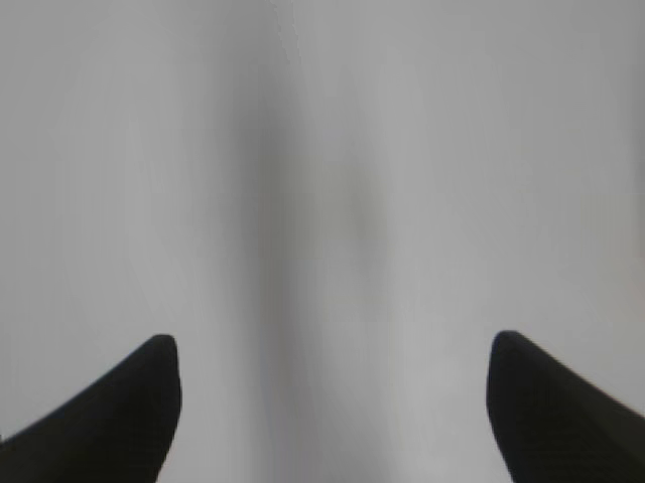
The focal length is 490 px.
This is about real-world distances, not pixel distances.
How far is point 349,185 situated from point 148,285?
0.176m

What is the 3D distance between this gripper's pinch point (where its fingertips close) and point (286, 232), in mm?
268

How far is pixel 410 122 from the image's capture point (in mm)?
380

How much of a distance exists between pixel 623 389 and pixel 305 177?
10.94 inches

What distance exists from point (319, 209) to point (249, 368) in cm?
13.4

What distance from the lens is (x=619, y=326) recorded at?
0.362 m

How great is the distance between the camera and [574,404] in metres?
0.086

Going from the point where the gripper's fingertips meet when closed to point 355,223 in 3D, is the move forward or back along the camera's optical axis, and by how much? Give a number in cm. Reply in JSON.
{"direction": "forward", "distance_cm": 26.0}

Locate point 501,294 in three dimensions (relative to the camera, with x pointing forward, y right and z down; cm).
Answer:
(36.9, 13.2, 5.1)

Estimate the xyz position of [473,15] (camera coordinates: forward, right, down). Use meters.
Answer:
(0.379, 0.114, -0.159)

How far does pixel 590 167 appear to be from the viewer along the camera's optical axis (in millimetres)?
368

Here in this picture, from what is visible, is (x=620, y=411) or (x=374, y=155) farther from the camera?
(x=374, y=155)

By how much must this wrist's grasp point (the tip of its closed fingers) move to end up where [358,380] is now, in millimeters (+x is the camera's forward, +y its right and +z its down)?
(255, 24, 82)

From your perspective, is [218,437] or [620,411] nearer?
[620,411]

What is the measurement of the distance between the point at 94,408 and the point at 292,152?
313 mm

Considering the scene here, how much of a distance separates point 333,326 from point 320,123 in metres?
0.157

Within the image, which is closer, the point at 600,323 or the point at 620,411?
the point at 620,411

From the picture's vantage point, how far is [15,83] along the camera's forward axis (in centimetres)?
40.8

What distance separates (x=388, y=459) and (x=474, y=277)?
149 millimetres

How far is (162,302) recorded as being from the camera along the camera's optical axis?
1.278ft

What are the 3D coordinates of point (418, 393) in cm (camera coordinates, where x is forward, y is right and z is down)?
(37.0, 7.2, 12.6)

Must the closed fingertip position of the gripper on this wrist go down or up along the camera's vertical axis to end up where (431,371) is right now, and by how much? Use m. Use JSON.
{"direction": "down", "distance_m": 0.074}

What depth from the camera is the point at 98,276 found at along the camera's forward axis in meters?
0.395

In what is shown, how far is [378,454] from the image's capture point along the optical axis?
371 millimetres

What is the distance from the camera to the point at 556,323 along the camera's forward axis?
0.365m
